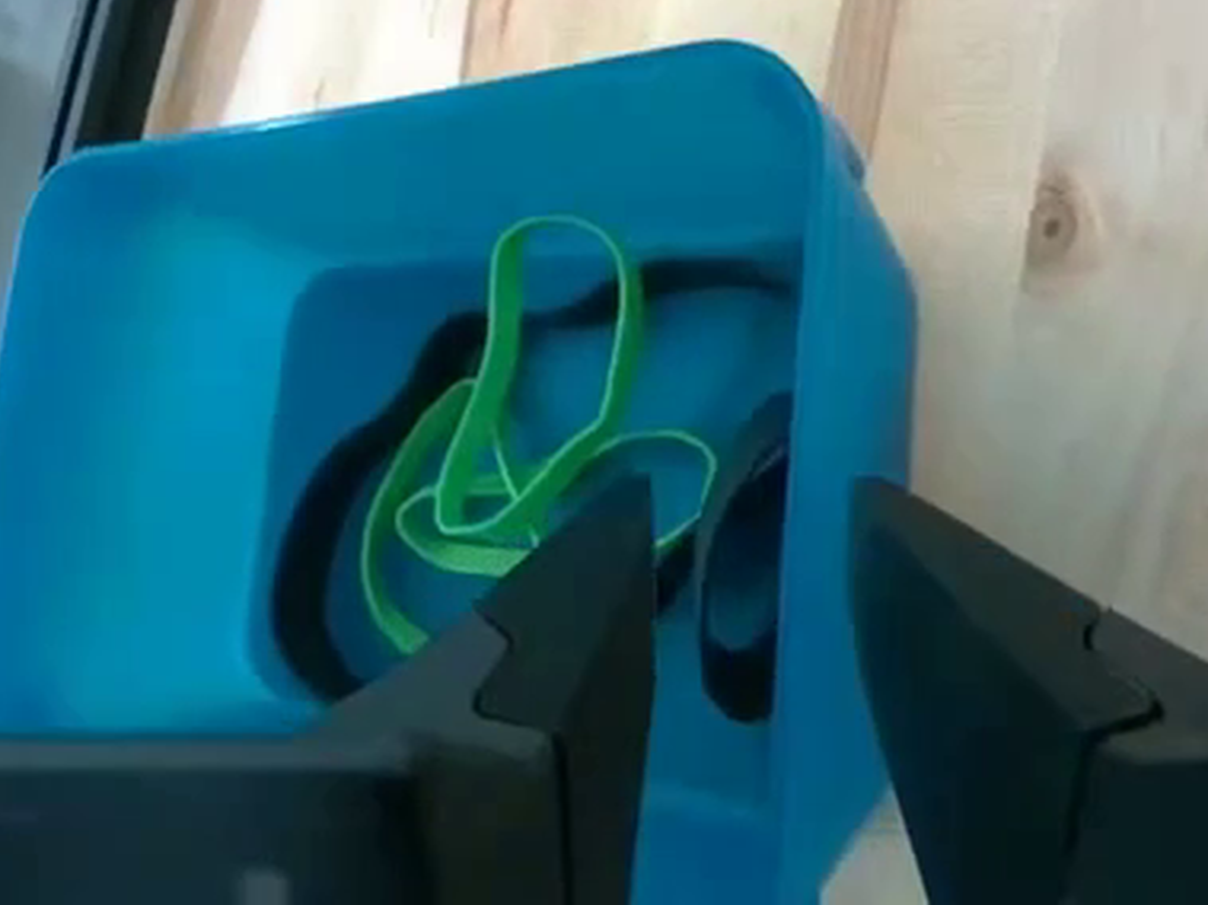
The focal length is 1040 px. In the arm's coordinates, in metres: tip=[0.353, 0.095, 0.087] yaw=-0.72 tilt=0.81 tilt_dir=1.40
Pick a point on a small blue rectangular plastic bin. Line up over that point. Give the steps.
Small blue rectangular plastic bin: pixel (250, 256)
Where the gripper would land: (810, 538)
Error right in the picture ≈ -0.158 m
Error up in the picture ≈ 0.083 m
Picture right, in the arm's axes = (cos(yaw), sin(yaw)) = (cos(-0.72), sin(-0.72)) = (0.752, -0.659)
Picture up, in the arm's axes = (-sin(yaw), cos(yaw)) = (0.659, 0.752)
Move = error right * picture right + error up * picture up = -0.158 * (0.752, -0.659) + 0.083 * (0.659, 0.752) = (-0.064, 0.167) m
Target = tip + move = (0.353, 0.095) + (-0.064, 0.167) = (0.289, 0.262) m
Length of the move = sqrt((-0.064)^2 + 0.167^2) = 0.179 m
Lined up already (within 0.02 m)? 0.179 >= 0.02, so no
